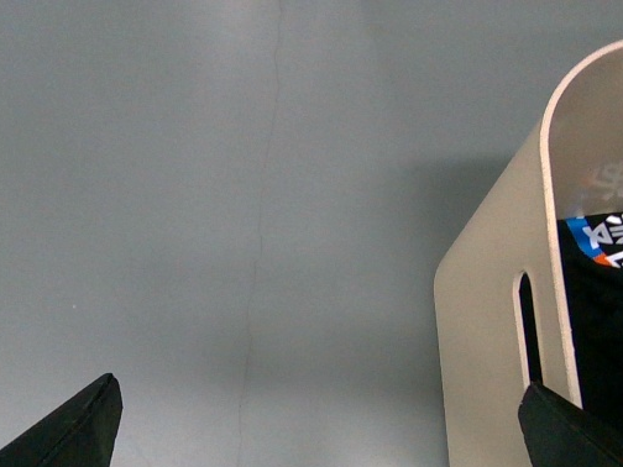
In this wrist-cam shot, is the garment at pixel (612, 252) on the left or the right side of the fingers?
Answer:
Right
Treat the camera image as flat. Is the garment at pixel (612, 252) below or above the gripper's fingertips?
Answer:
Above
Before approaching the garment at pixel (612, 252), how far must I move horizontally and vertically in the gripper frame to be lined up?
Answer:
Right 23.7 cm, down 7.7 cm
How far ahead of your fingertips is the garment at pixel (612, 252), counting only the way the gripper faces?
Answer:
24.5 cm
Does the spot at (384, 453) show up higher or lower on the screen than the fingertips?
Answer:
Lower
